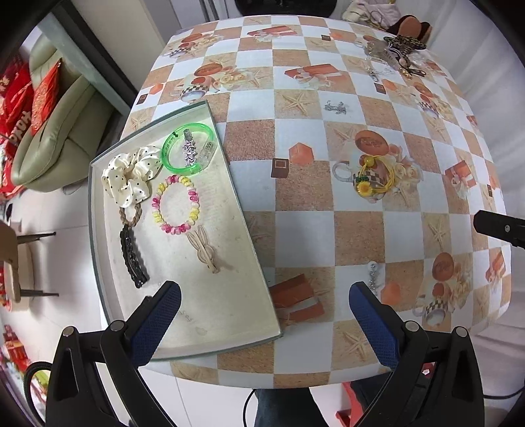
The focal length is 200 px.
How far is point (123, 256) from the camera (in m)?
0.213
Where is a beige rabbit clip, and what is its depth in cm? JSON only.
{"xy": [203, 251], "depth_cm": 21.6}
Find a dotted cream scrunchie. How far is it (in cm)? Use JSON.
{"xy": [130, 175], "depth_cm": 21.8}
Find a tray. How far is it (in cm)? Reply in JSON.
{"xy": [226, 338], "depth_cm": 20.1}
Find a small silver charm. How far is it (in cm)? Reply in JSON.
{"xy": [372, 276], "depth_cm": 20.8}
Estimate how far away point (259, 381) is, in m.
0.189
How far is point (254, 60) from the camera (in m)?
0.274
